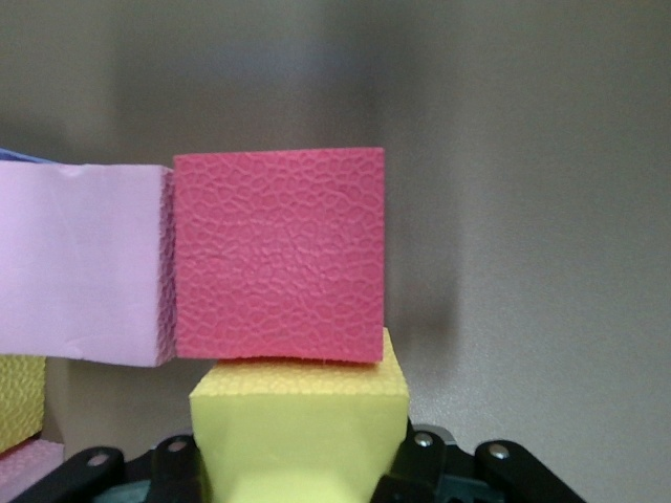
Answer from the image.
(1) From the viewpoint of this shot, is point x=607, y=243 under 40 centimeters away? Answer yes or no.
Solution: yes
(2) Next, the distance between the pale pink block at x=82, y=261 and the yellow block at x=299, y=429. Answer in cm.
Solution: 7.4
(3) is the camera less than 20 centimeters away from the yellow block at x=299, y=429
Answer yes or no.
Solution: yes
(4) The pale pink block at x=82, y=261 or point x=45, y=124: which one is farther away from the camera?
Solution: point x=45, y=124
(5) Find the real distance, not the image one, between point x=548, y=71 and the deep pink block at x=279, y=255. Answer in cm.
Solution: 13.5
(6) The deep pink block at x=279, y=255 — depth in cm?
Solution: 10.8
